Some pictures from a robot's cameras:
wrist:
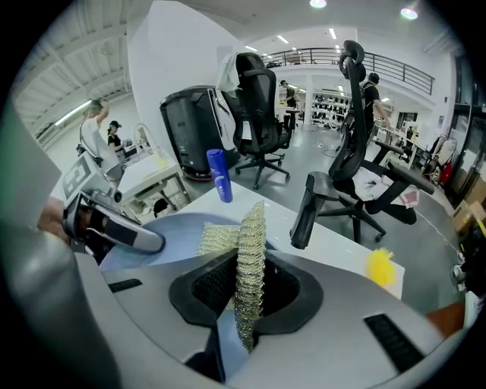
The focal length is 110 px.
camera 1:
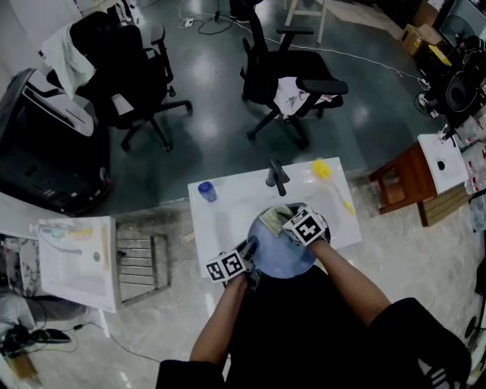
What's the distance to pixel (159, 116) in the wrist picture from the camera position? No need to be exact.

Close to 101 cm.

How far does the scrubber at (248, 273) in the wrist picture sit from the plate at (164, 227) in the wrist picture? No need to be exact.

I'd say 13 cm.

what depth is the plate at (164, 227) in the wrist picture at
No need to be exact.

The depth is 13 cm.

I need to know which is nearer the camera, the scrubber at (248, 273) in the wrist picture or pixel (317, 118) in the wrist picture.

Pretty sure it's the scrubber at (248, 273) in the wrist picture.

